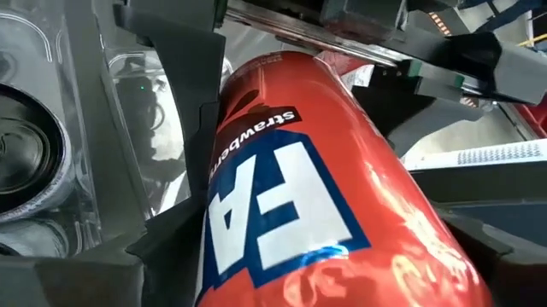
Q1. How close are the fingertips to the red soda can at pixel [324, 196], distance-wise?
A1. About 0.047 m.

